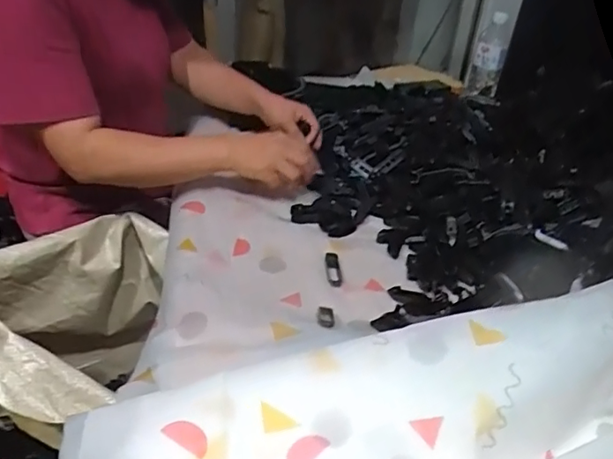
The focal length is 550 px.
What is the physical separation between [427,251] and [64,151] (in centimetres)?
47.9

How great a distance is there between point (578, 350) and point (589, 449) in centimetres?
7.6

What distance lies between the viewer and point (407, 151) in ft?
2.67

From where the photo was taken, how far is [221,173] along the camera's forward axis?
764 mm

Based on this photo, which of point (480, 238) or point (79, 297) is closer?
point (480, 238)

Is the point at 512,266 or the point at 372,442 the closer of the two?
the point at 372,442

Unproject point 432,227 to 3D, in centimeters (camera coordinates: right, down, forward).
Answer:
(16.3, -0.2, 71.3)

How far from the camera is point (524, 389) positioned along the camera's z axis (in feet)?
1.44

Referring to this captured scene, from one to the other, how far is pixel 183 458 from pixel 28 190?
59.0cm

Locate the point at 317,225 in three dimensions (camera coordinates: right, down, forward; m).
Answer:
(0.014, -0.006, 0.745)

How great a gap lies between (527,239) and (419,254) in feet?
0.47

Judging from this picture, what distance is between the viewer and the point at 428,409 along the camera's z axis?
43.9 cm

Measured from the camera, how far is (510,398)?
43.5 cm

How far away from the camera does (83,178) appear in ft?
2.45

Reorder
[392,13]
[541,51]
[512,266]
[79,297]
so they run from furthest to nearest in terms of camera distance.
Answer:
[392,13], [541,51], [79,297], [512,266]

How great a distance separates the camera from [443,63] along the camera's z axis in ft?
6.47

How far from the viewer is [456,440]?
1.412 ft

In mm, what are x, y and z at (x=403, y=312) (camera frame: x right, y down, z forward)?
(105, 90, 597)

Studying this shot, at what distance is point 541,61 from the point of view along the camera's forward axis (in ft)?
3.38

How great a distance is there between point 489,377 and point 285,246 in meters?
0.32

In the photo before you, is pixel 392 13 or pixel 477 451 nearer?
pixel 477 451

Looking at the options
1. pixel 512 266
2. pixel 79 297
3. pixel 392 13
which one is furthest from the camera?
pixel 392 13

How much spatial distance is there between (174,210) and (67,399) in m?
0.27
